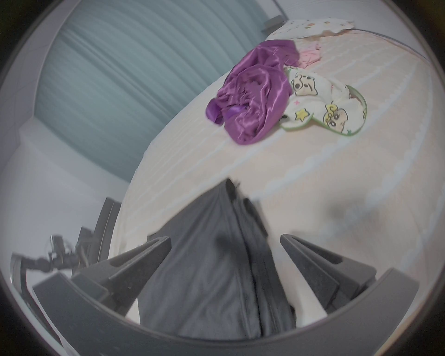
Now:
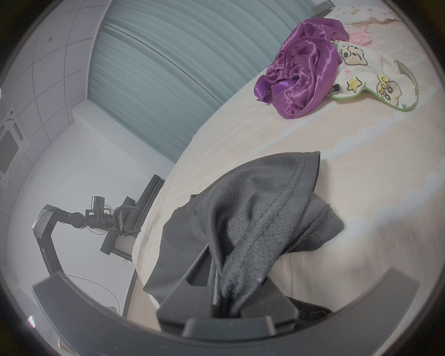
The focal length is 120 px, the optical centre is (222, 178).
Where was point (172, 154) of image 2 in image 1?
[123, 172]
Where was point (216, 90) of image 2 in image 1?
[166, 103]
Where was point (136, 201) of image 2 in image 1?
[93, 231]
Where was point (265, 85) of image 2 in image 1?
[216, 107]
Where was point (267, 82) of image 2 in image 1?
[218, 106]
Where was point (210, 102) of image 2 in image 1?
[160, 116]
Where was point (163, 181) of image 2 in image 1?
[117, 204]
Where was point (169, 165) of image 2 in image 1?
[122, 186]
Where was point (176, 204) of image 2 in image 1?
[140, 235]
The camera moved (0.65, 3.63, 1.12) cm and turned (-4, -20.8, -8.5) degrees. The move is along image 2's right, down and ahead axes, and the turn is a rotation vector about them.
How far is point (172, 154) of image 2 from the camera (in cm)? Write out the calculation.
In image 1: (123, 172)
Lens distortion: too large to triangulate
Estimated depth ≈ 230.7 cm
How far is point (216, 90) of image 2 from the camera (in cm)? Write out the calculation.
In image 1: (166, 103)
Lens distortion: too large to triangulate
Estimated depth ≈ 128.1 cm
